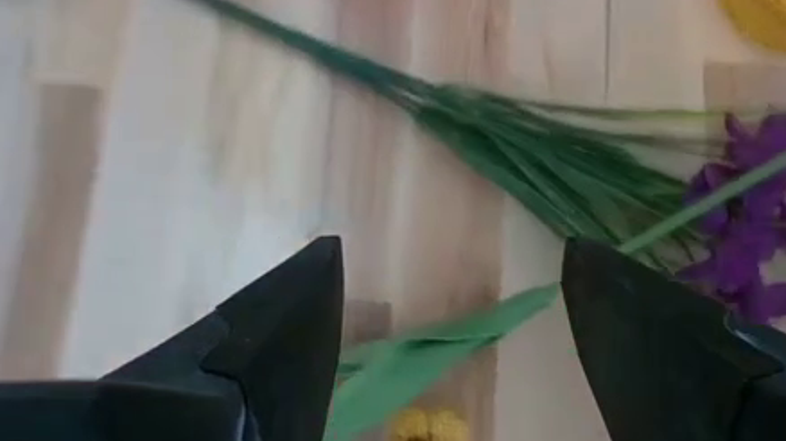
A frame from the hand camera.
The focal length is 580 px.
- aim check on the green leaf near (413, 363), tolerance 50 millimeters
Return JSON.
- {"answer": false}
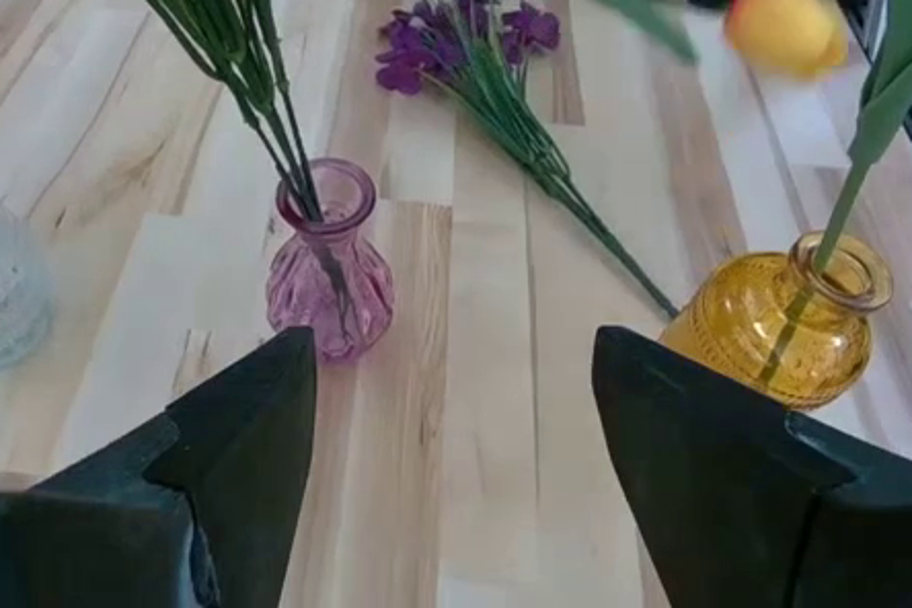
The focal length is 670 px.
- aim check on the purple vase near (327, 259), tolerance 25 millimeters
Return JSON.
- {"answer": false}
